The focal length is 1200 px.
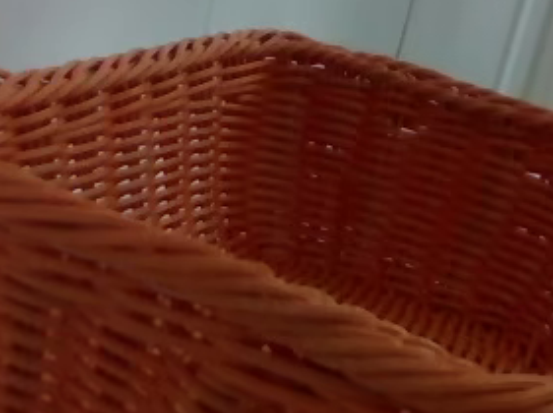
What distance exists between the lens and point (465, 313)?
18.29 inches

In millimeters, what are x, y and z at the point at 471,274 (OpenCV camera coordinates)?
(76, 26, 464)

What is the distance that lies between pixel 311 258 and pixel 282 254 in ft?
0.04

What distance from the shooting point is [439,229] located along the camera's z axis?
46.9 cm

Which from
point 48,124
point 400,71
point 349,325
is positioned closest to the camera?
point 349,325

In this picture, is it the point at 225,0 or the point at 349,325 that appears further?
the point at 225,0

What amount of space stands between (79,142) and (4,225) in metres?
0.15

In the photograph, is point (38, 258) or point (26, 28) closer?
point (38, 258)

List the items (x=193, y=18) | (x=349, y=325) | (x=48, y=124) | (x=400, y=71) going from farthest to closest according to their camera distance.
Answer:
(x=193, y=18)
(x=400, y=71)
(x=48, y=124)
(x=349, y=325)

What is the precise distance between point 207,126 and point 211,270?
24.7 centimetres

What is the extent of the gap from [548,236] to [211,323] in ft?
0.86

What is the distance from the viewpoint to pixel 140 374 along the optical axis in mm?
231

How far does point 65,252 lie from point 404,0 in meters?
0.84

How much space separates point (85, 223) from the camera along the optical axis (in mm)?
220

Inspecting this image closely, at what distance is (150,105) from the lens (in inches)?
16.28

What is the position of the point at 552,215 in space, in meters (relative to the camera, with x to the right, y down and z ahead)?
(0.104, 0.003, 0.451)

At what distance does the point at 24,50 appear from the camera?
21.84 inches

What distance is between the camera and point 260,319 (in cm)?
20.7

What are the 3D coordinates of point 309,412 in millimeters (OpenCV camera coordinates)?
(6, 36, 211)

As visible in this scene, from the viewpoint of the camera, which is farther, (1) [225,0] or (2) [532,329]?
(1) [225,0]

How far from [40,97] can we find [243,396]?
16.7cm

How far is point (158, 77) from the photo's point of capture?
1.365 feet

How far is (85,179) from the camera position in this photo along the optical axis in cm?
38.6
